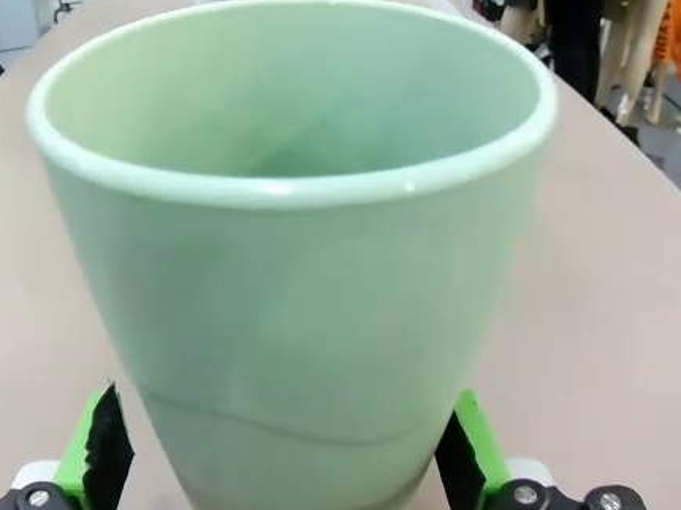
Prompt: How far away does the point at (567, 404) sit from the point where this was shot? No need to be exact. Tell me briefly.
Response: Roughly 23cm from the viewpoint.

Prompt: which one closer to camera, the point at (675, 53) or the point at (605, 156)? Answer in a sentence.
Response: The nearer one is the point at (605, 156).

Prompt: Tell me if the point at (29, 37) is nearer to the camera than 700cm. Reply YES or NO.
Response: YES

